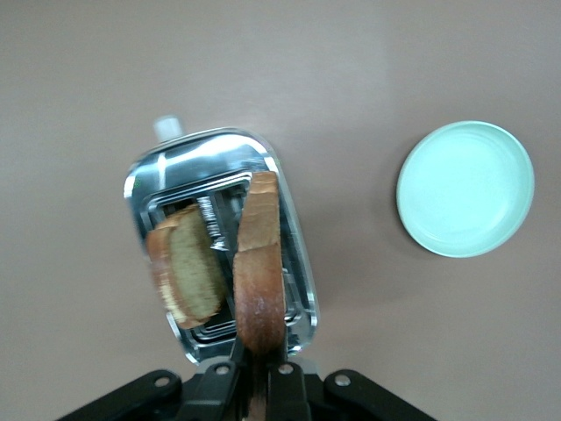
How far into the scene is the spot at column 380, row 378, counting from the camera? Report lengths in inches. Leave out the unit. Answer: 22.5
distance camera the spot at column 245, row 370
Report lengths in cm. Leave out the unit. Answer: 13.0
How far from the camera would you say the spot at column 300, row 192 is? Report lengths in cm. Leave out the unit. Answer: 50.8
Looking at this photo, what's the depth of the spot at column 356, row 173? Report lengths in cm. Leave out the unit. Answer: 50.4
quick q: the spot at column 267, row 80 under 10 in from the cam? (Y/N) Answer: N
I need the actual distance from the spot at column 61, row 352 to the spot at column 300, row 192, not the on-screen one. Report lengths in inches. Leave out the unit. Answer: 18.5
